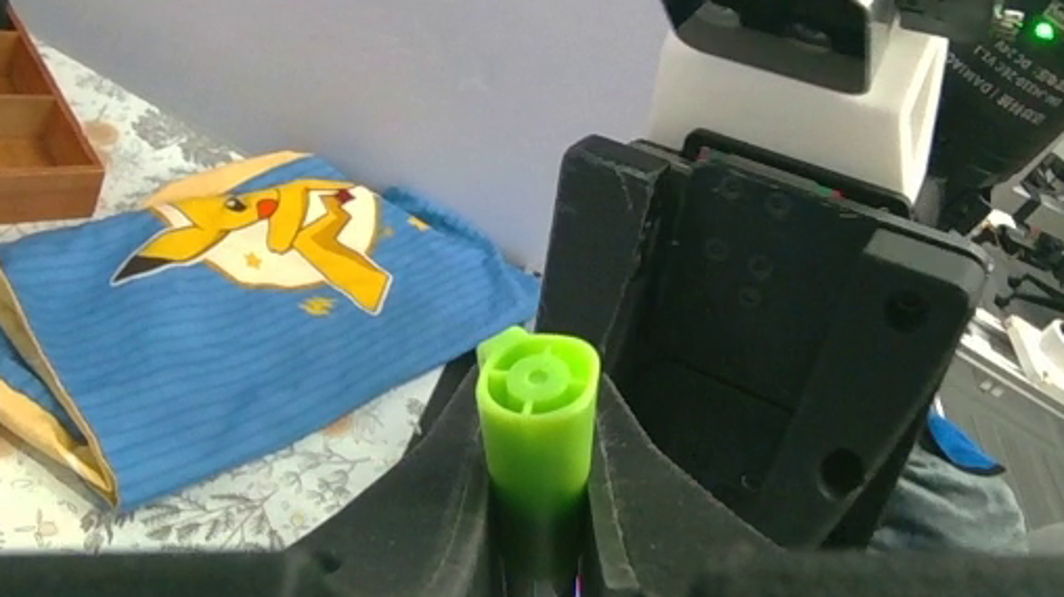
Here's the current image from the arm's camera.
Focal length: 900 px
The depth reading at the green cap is 0.10 meters.
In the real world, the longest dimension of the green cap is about 0.02 meters.
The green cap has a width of 0.01 meters.
